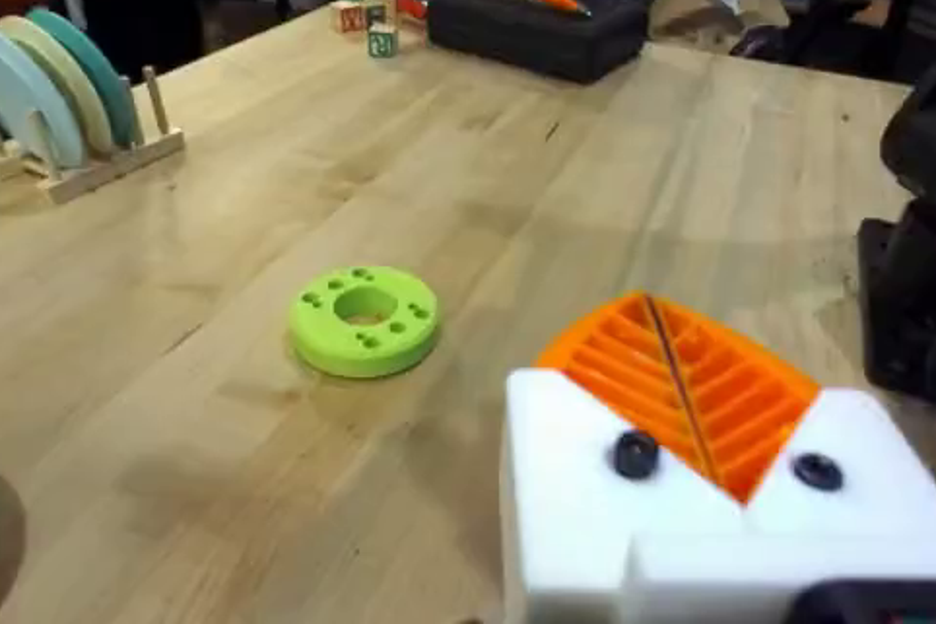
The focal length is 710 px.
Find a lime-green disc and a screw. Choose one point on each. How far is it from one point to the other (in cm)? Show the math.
Lime-green disc: at (364, 315), depth ≈ 43.6 cm
Screw: at (641, 465), depth ≈ 10.6 cm
Offset across the image ≈ 9.5 cm
Depth offset = 43.6 − 10.6 = 33.0 cm
Total distance = √(offset across the image² + depth offset²) = √(9.5² + 33.0²) = 34.3 cm
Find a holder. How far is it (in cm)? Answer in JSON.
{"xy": [10, 160], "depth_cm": 56.8}
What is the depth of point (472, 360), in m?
0.417
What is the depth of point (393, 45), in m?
0.853
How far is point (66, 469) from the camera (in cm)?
34.0
